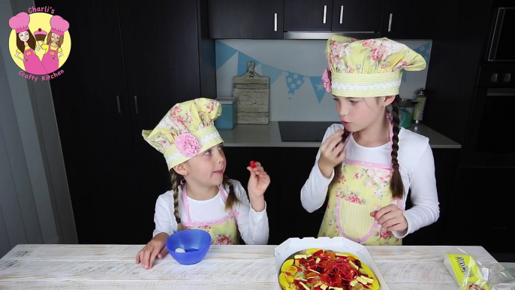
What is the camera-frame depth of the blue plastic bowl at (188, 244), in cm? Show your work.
Opposite edges: (165, 244), (211, 244)
Physical size across the view: about 12.1 cm
Size in the image = 211 - 165 = 46 px
Focal length: about 330 px
Depth = focal length * physical size / size in the image = 330 * 12.1 / 46 = 86.8 cm
